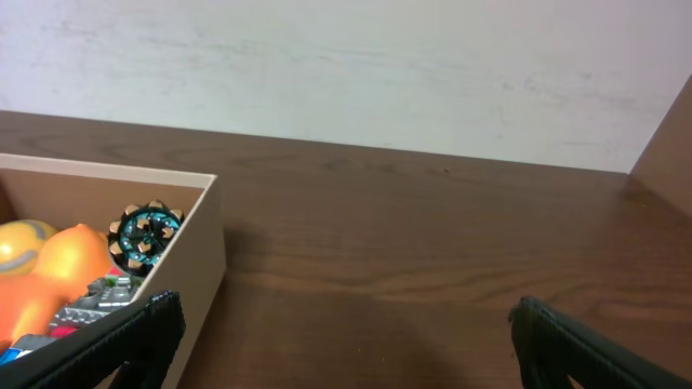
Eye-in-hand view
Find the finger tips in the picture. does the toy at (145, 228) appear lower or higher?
Higher.
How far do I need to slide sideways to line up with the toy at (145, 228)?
Left: 5.0 in.
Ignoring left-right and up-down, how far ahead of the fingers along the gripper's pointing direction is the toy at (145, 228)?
4.8 in.
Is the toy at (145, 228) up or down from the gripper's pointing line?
Down.
